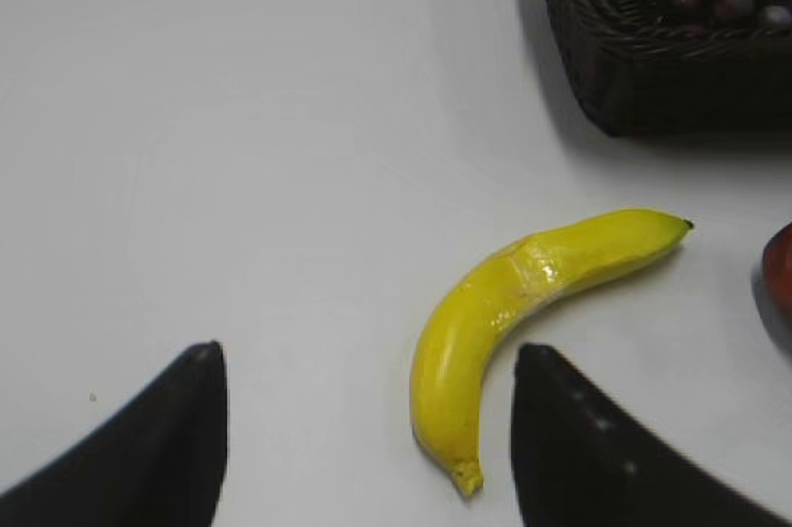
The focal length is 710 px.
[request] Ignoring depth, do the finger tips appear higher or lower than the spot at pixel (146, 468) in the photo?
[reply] Higher
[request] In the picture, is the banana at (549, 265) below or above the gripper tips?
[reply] Above
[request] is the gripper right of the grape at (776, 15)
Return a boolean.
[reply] False
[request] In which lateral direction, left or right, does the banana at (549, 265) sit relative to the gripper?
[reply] Right
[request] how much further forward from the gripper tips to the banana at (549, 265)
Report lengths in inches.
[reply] 9.2 in
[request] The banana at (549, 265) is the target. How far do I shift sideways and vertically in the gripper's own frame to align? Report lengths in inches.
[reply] Right 3.7 in; down 3.4 in
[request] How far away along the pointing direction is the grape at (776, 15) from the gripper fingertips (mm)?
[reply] 284 mm
